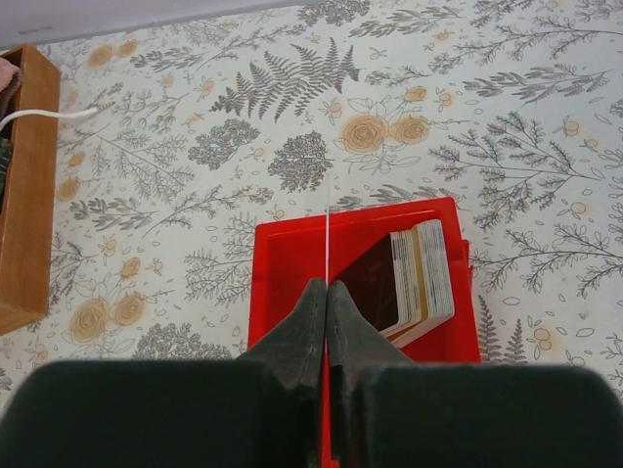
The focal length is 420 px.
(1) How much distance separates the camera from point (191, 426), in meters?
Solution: Approximately 0.031m.
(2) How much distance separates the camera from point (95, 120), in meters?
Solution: Approximately 0.493m.
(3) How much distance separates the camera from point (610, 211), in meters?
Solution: Approximately 0.274m.
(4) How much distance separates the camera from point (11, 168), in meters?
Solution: Approximately 0.417m.
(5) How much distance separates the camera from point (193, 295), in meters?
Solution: Approximately 0.351m.
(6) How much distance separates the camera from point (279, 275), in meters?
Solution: Approximately 0.260m.
